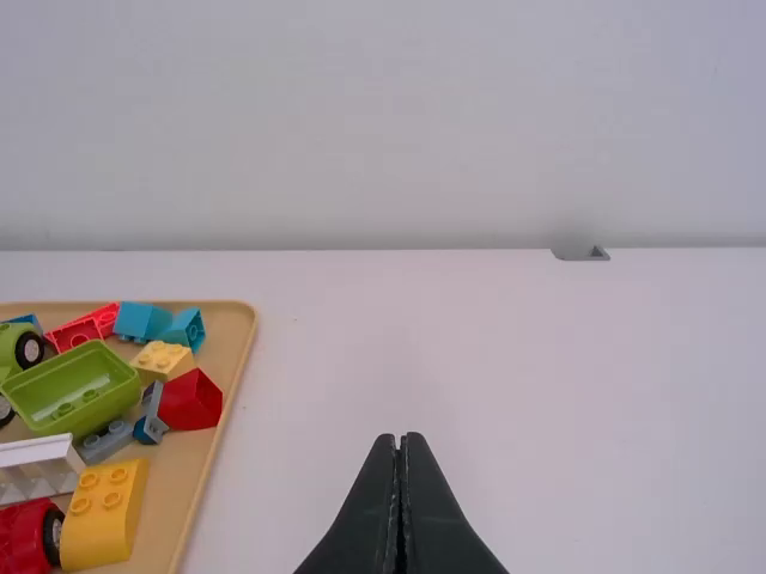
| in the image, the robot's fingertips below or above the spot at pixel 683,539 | above |
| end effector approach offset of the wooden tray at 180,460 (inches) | 6.1 |
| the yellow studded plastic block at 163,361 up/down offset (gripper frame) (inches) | down by 5.2 |
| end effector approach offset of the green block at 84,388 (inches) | 7.6 |
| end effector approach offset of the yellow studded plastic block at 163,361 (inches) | 8.8 |
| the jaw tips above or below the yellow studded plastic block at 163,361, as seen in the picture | below |
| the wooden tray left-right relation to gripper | left |
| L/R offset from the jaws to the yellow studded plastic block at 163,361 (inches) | left by 6.9 |
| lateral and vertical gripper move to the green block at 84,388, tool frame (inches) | left by 8.6 and down by 5.2 |
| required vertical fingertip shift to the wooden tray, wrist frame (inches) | down by 6.4 |
